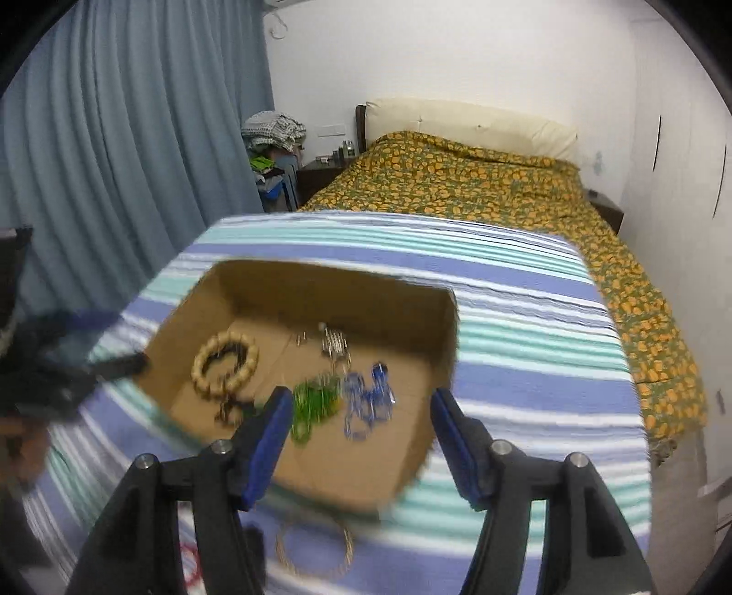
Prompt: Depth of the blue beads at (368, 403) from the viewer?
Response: The depth is 0.28 metres.

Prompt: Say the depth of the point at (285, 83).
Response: That's 1.72 metres.

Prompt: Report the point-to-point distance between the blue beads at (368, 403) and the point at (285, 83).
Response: 2.60 metres or so.

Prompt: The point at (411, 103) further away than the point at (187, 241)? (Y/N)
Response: Y

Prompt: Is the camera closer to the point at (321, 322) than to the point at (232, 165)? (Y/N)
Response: Y

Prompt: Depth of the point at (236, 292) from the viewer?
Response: The camera is 0.36 metres from the point at (236, 292).

